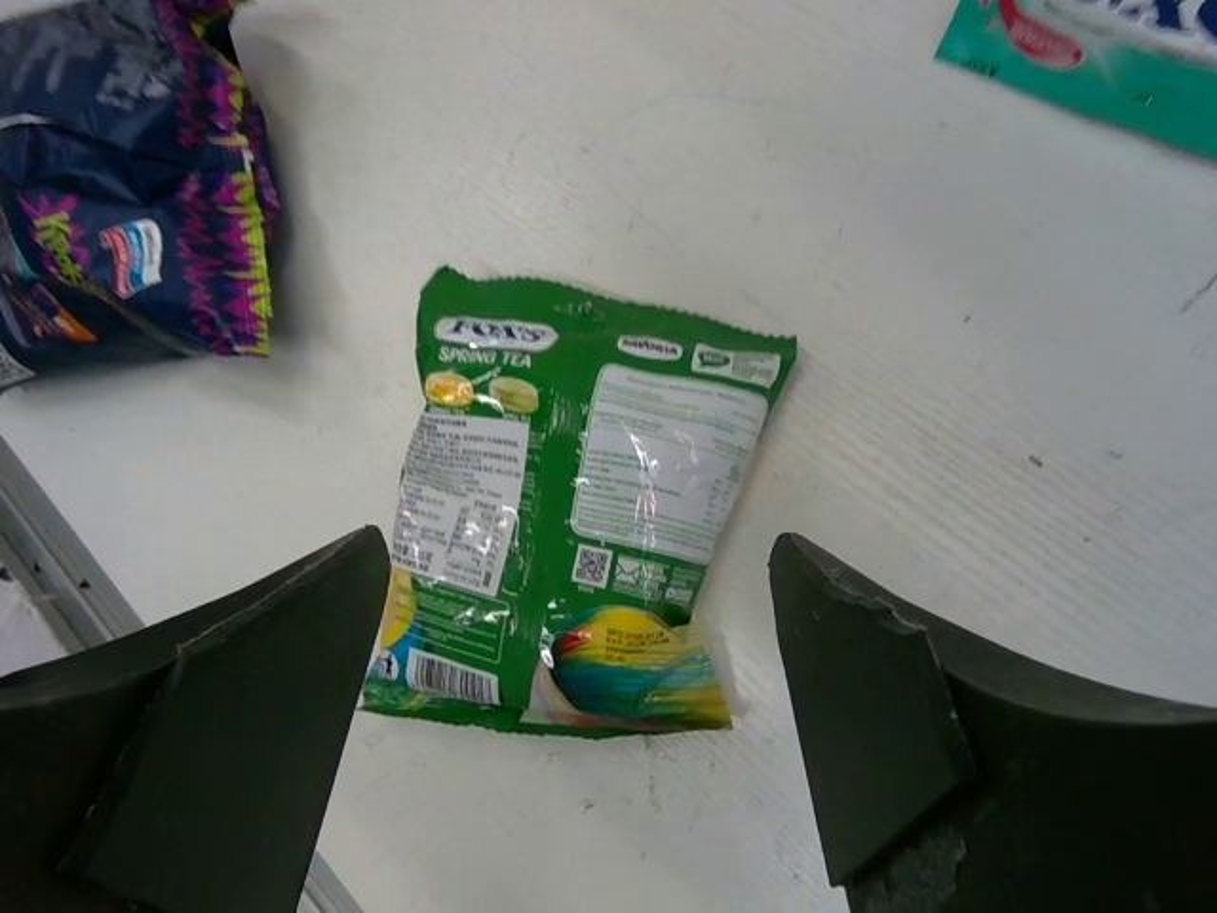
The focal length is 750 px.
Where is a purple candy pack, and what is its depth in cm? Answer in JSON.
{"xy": [137, 181], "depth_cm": 29.7}
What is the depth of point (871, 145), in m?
0.262
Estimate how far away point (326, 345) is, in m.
0.333
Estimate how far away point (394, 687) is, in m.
0.266
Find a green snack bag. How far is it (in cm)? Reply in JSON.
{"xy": [590, 427], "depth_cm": 24.0}
